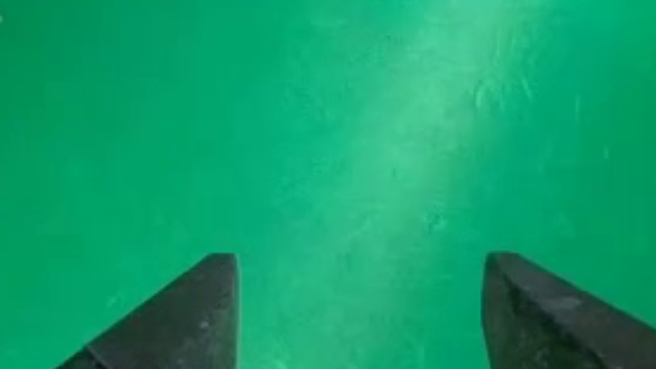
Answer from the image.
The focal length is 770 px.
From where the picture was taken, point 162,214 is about 34.2 cm away.
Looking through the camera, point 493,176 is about 37.2 cm away.
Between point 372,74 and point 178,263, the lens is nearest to point 178,263.
